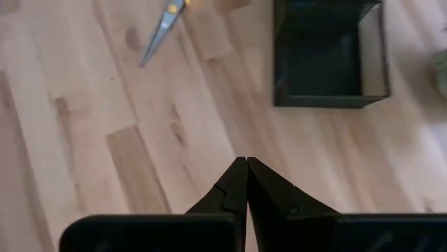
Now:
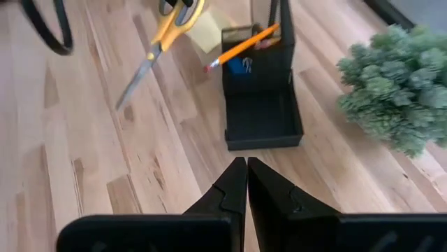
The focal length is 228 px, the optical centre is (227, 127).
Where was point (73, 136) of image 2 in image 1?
[50, 63]
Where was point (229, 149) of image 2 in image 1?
[275, 104]
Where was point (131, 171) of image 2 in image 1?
[140, 121]
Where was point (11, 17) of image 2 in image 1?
out of view
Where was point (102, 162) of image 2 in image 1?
[96, 105]
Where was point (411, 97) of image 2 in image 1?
out of view
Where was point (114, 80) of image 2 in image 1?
out of view
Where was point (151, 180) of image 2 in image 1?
[168, 136]
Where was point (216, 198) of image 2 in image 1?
on the gripper
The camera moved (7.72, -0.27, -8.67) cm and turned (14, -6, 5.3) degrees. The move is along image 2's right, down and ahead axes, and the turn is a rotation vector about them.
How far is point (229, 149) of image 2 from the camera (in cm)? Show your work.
Same point in image 1: (275, 104)
Lens distortion: small
With the camera's turn undone = (275, 104) rotated by (-14, 6, -5.3) degrees = (301, 154)
Shift in x = 301 − 229 = 72 px
Pixels from centre = 301 − 227 = 74 px
Depth = (focal length × move right − pixels from centre × move ahead) ÷ shift = (228 × 7.72 − 74 × (-8.67)) ÷ 72 = (1760.16 − (-641.58)) ÷ 72 = 2401.74 ÷ 72 = 33.4 cm
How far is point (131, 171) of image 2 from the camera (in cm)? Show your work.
Same point in image 1: (140, 121)
Lens distortion: small
With the camera's turn undone = (140, 121) rotated by (-14, 6, -5.3) degrees = (167, 184)
Shift in x = 167 − 131 = 36 px
Pixels from centre = 167 − 227 = -60 px
Depth = (focal length × move right − pixels from centre × move ahead) ÷ shift = (228 × 7.72 − (-60) × (-8.67)) ÷ 36 = (1760.16 − 520.2) ÷ 36 = 1239.96 ÷ 36 = 34.4 cm
